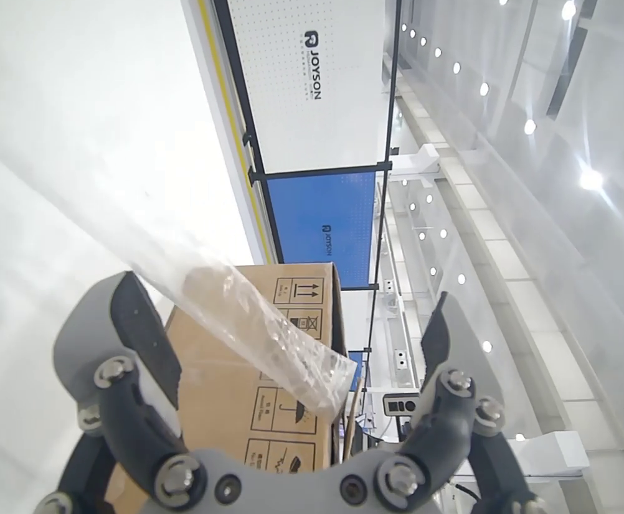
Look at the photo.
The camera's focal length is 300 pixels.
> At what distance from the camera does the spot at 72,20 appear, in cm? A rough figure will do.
19 cm.
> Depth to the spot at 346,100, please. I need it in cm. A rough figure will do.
219 cm.
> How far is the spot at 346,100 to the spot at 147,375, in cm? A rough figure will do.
242 cm.
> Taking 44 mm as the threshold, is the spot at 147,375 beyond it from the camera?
Yes.
